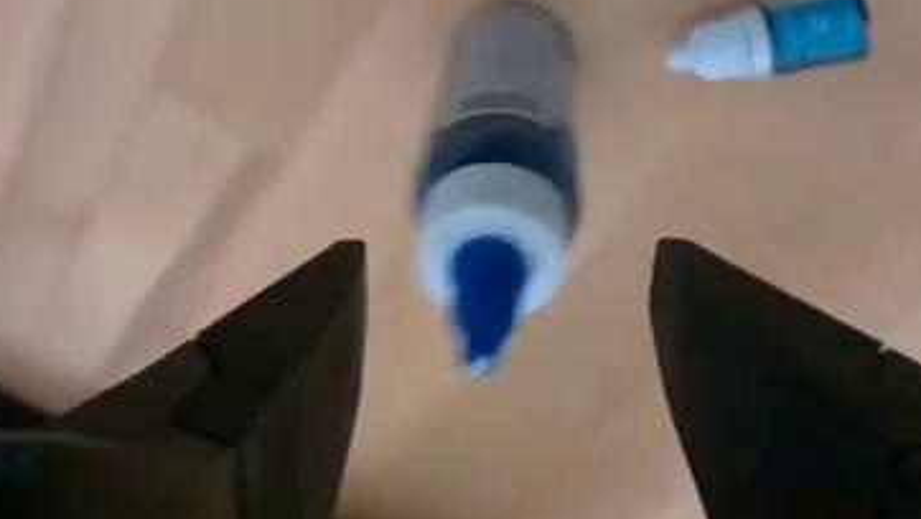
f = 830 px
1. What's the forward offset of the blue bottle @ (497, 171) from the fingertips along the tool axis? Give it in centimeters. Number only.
4.0
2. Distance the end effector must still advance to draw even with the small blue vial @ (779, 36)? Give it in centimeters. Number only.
10.4
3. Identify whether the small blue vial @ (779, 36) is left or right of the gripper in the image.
right
